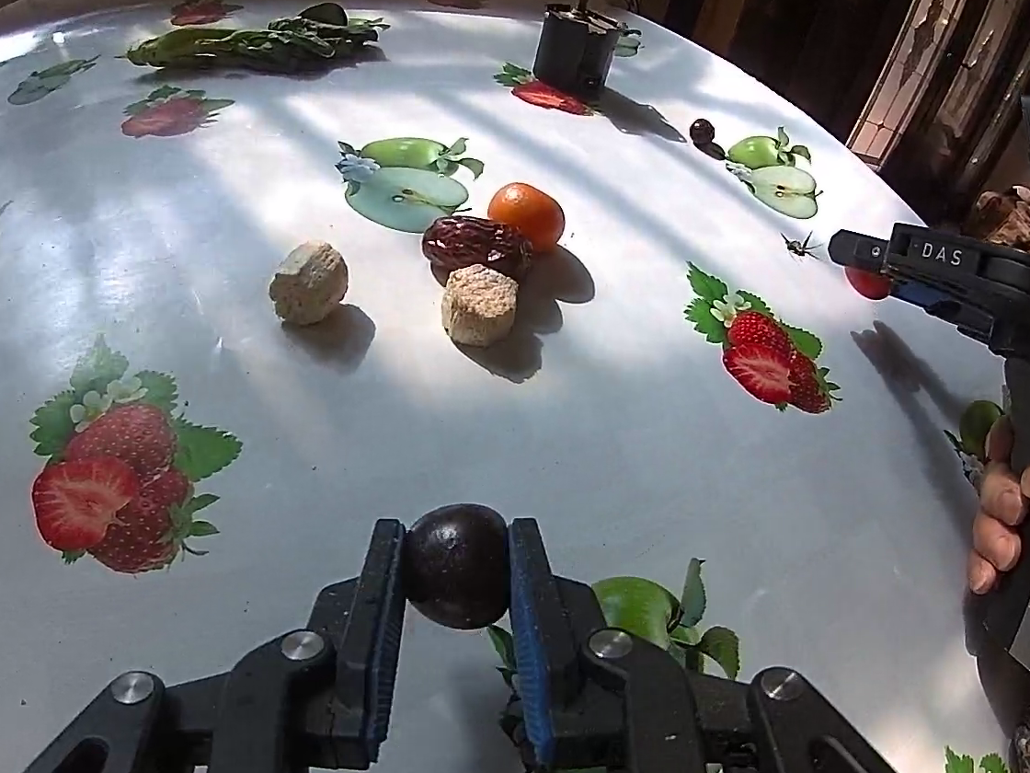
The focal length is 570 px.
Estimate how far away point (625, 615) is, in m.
0.152
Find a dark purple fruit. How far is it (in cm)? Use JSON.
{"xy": [457, 566], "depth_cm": 10.9}
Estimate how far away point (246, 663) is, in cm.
7.2
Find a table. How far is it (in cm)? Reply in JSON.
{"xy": [294, 431], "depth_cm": 17.5}
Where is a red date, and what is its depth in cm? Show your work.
Position in the image: (478, 248)
Edges: (423, 239), (532, 253)
Size in the image = √((532 − 423)² + (253 − 239)²) = 110 px
Real size ≈ 4.3 cm
Distance from the camera = focal length × real size / size in the image = 570 × 4.3 / 110 = 22.3 cm
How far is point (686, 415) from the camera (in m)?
0.200
